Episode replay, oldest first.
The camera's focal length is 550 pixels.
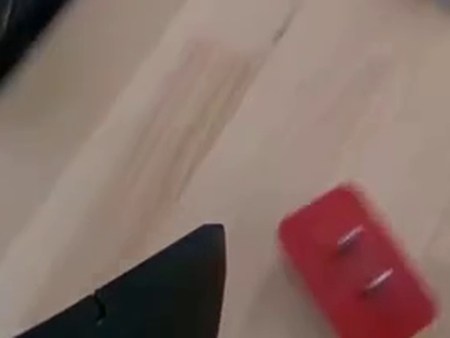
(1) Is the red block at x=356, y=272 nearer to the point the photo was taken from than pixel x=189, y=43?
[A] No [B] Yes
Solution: [B] Yes
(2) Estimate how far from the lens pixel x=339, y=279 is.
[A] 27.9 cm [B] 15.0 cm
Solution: [B] 15.0 cm
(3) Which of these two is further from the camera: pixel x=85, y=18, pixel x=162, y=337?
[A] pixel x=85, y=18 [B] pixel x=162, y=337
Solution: [A] pixel x=85, y=18
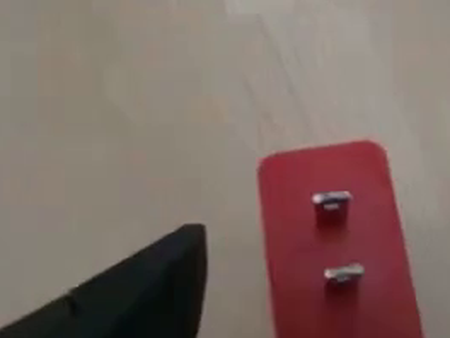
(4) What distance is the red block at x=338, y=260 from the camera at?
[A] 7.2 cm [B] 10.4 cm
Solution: [B] 10.4 cm
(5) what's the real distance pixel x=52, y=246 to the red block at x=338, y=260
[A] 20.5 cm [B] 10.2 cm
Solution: [B] 10.2 cm
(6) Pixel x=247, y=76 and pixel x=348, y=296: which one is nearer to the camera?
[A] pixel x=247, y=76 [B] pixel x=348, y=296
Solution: [B] pixel x=348, y=296
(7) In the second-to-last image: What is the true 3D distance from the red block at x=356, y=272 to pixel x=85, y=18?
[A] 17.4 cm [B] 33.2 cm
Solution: [A] 17.4 cm
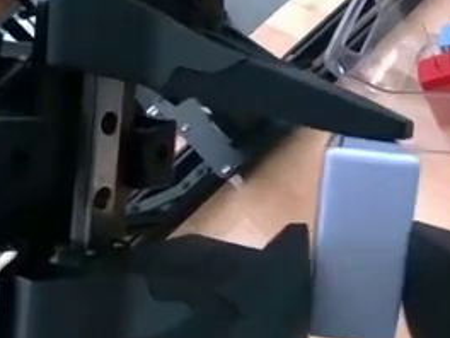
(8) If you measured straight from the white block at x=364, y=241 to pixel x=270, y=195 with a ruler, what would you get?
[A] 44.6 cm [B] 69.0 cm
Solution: [A] 44.6 cm
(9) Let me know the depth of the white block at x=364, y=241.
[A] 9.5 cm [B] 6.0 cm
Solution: [A] 9.5 cm
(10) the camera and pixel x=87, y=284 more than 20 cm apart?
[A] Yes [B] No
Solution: [B] No
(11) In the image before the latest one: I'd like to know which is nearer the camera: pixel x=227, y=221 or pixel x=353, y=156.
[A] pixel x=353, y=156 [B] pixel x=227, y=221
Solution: [A] pixel x=353, y=156
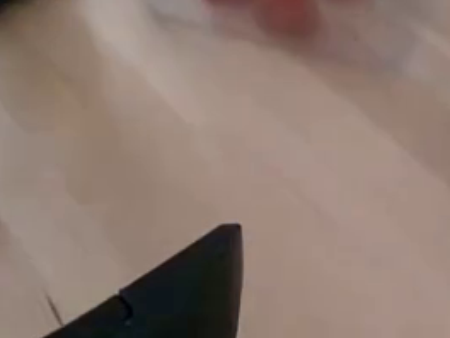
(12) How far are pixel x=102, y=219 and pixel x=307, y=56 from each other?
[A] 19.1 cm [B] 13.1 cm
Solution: [A] 19.1 cm
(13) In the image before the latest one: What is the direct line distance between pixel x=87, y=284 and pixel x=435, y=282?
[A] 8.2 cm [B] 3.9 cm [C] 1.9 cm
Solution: [A] 8.2 cm
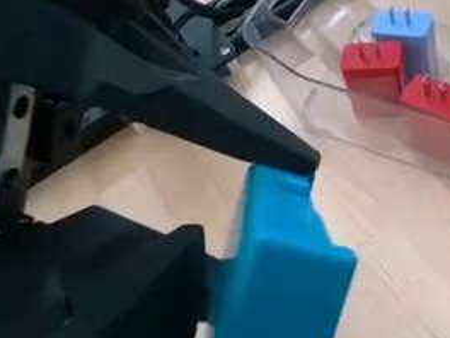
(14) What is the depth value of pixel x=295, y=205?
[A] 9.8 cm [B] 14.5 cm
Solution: [A] 9.8 cm
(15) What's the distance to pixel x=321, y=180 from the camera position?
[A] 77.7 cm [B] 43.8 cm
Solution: [B] 43.8 cm
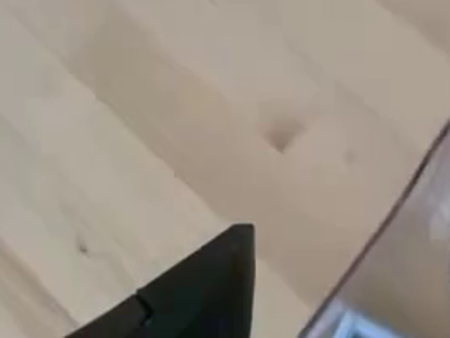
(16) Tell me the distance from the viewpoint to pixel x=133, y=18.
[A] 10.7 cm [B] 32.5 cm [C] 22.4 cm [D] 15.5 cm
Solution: [B] 32.5 cm
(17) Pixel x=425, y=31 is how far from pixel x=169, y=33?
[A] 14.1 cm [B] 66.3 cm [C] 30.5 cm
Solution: [A] 14.1 cm
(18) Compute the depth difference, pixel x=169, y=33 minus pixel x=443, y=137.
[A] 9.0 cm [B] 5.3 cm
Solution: [B] 5.3 cm
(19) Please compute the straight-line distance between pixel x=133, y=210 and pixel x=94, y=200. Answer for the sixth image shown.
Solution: 2.4 cm
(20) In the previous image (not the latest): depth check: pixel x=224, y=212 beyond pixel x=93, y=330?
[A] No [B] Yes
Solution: [B] Yes
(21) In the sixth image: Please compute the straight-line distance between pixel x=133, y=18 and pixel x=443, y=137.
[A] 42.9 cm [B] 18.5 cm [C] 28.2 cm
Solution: [B] 18.5 cm
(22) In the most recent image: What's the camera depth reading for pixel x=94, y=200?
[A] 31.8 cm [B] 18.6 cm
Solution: [A] 31.8 cm
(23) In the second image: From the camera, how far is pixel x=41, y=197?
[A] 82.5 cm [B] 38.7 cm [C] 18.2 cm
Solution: [C] 18.2 cm
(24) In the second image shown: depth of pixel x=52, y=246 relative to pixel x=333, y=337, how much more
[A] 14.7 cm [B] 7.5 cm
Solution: [B] 7.5 cm
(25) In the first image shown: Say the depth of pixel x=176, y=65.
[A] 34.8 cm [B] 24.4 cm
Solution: [B] 24.4 cm
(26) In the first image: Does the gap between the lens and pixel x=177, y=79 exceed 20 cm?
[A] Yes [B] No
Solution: [A] Yes
